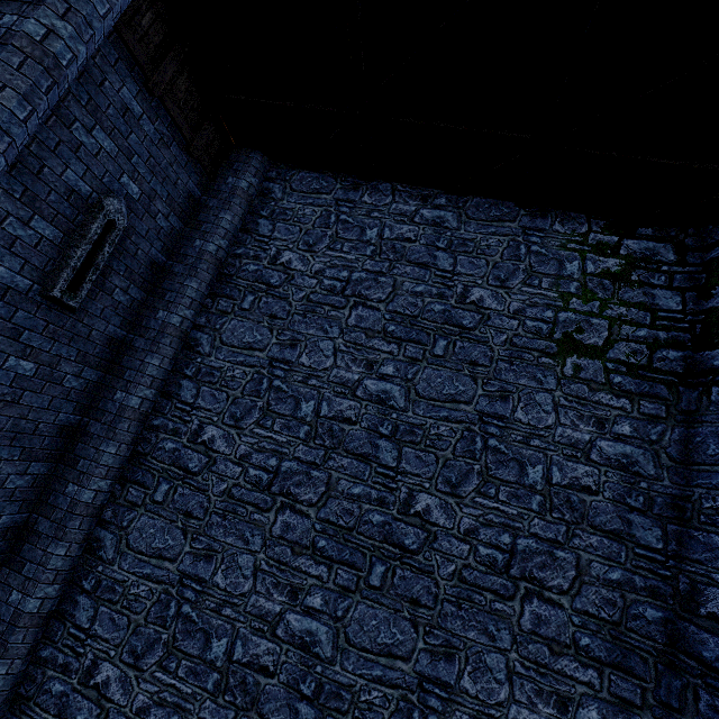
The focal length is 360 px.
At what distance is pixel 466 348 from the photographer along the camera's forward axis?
5.82 meters

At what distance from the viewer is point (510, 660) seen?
450cm

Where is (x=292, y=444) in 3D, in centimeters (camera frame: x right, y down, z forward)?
(-105, 133, 564)

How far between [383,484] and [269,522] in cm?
178

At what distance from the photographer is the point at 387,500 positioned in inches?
206

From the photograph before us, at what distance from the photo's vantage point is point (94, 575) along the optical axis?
17.5ft

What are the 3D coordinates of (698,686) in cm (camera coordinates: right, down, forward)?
(370, 358, 393)

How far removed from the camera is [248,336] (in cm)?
632

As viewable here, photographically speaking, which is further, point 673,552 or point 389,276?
point 389,276

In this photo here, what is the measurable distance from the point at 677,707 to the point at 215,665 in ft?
18.2

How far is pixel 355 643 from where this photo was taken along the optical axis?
15.5ft

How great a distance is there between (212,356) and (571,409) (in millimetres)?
5838

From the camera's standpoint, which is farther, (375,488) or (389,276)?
(389,276)

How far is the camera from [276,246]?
6859 mm

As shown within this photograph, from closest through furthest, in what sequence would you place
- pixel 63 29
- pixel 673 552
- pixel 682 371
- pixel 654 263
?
1. pixel 63 29
2. pixel 673 552
3. pixel 682 371
4. pixel 654 263

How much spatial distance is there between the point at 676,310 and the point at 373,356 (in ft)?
15.6

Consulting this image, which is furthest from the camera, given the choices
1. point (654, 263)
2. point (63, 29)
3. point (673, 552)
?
point (654, 263)

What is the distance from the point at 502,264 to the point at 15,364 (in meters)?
7.31

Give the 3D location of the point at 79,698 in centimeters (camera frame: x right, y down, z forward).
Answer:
(-379, 458, 486)

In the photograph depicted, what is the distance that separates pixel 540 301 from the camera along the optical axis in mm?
5945

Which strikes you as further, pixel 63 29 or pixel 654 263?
pixel 654 263

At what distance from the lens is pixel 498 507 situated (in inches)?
199

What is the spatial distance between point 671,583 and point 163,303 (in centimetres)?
842
